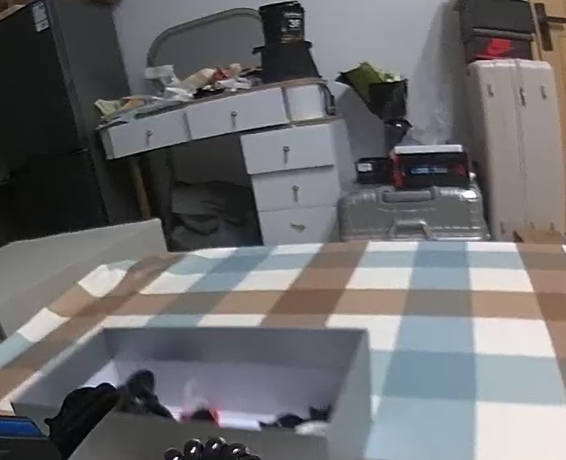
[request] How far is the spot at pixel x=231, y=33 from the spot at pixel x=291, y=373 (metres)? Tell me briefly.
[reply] Roughly 2.11 m in a straight line.
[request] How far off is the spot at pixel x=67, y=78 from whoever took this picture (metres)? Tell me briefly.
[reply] Roughly 1.94 m.
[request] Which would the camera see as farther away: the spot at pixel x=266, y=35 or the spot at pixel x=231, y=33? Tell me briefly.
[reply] Looks like the spot at pixel x=231, y=33.
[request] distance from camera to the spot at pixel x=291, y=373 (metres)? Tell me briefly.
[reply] I'd say 0.28 m.
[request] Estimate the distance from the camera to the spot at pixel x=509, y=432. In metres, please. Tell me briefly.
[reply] It's about 0.24 m away.
